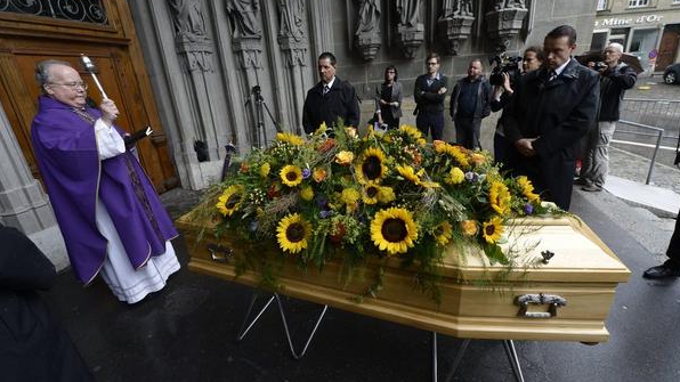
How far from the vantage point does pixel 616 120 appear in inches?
149

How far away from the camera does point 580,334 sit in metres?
1.11

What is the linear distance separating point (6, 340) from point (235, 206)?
0.84 m

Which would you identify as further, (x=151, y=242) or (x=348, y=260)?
(x=151, y=242)

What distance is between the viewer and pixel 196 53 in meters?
4.45

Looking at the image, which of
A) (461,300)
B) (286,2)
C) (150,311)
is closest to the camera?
(461,300)

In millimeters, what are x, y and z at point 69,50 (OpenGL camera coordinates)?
(-2950, 1528, -3429)

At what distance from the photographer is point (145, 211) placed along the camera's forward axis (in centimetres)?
253

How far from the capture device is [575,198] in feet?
12.6

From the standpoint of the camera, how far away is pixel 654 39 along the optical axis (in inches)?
844

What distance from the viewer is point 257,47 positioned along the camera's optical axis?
16.2 feet

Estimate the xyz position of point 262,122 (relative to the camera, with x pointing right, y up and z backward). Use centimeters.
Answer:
(-129, 115, -525)

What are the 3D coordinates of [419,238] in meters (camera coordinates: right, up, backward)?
(0.30, -0.18, -1.16)

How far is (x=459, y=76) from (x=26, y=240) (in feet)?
20.5

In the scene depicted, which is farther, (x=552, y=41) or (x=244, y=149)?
(x=244, y=149)

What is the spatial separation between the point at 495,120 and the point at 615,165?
228 centimetres

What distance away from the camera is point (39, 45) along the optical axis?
10.4 feet

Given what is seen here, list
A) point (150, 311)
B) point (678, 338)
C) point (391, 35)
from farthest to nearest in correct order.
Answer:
point (391, 35) > point (150, 311) > point (678, 338)

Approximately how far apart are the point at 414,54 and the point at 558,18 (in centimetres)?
240

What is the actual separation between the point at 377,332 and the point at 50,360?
1655mm

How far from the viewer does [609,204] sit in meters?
3.66

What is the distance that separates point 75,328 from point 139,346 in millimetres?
632

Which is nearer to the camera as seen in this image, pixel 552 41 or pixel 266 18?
pixel 552 41
